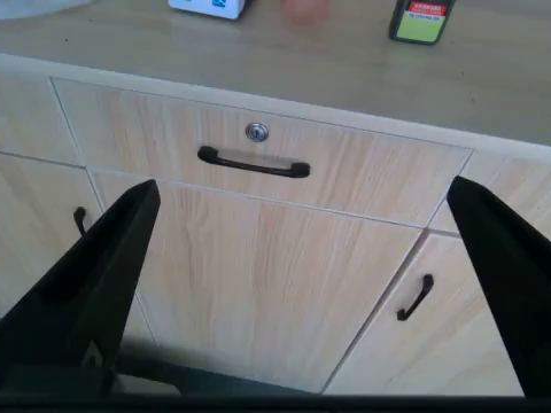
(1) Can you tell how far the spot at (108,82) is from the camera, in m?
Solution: approx. 0.379 meters
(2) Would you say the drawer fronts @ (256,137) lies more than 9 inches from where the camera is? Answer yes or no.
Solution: yes
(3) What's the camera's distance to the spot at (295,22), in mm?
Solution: approx. 451 millimeters
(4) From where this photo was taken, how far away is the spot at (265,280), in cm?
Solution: approx. 67.2 centimeters
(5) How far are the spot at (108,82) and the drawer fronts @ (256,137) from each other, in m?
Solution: approx. 0.159 meters
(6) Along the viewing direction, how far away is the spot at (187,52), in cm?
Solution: approx. 39.1 centimeters
